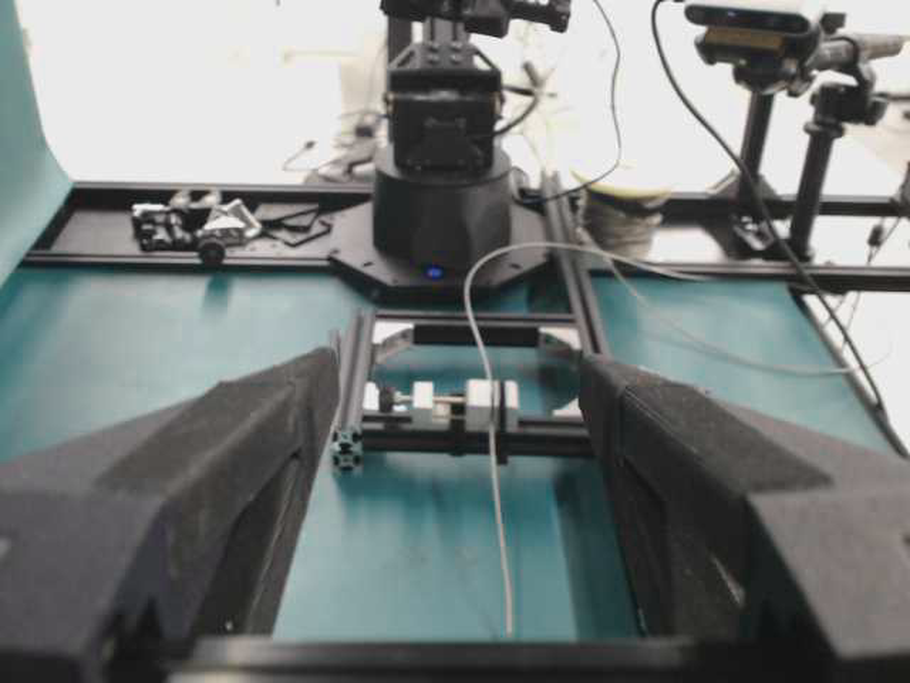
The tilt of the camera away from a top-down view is 58 degrees.
